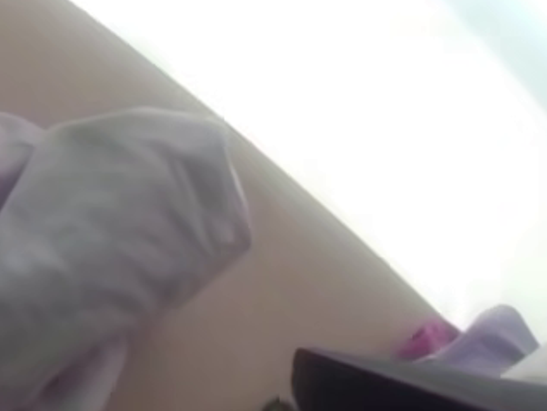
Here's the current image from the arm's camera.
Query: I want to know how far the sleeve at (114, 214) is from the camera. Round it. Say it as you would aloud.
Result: Twenty-two centimetres
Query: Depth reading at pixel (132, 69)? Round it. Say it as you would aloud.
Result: Forty centimetres
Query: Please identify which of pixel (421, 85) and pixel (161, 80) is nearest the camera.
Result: Pixel (161, 80)
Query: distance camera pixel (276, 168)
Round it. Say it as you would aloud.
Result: Forty-four centimetres
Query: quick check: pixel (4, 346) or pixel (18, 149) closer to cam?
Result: Pixel (4, 346)
